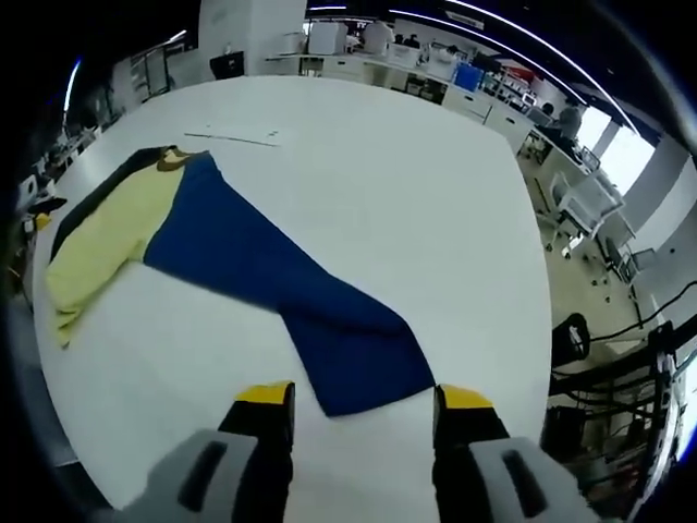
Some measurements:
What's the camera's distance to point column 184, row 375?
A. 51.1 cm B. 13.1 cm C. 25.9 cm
B
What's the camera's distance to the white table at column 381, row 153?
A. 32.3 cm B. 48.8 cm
A
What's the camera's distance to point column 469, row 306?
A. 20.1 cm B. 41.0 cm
A
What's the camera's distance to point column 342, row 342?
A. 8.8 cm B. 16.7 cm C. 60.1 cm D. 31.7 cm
B
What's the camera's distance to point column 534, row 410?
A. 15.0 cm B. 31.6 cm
A
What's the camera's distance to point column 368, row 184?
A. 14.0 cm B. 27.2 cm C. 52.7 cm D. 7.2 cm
B
